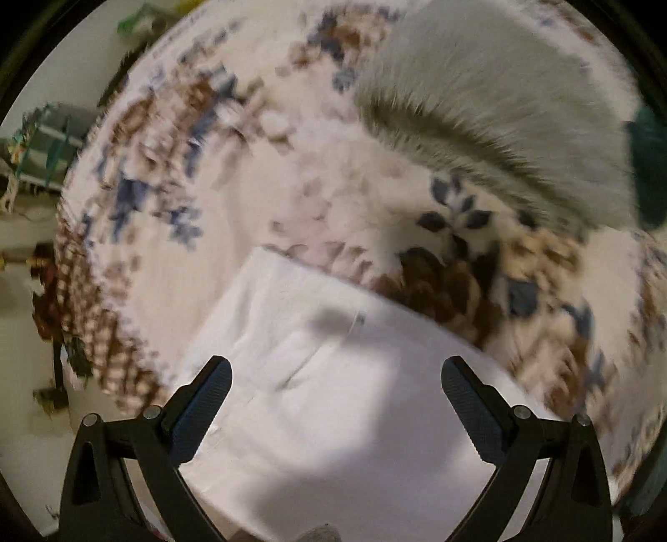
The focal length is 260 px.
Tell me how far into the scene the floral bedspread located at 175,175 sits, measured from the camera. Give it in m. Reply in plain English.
Relative to the camera, the floral bedspread located at 175,175 sits at a depth of 0.219 m.
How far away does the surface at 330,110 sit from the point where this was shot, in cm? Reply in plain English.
The surface at 330,110 is at a depth of 19.3 cm.
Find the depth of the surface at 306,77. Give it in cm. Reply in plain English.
The camera is separated from the surface at 306,77 by 19.7 cm.
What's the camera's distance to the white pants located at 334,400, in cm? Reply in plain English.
Seen from the camera, the white pants located at 334,400 lies at a depth of 18.9 cm.
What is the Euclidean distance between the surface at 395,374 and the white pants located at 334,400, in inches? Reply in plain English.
The distance of the surface at 395,374 from the white pants located at 334,400 is about 2.1 in.
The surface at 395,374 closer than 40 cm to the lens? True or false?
True.
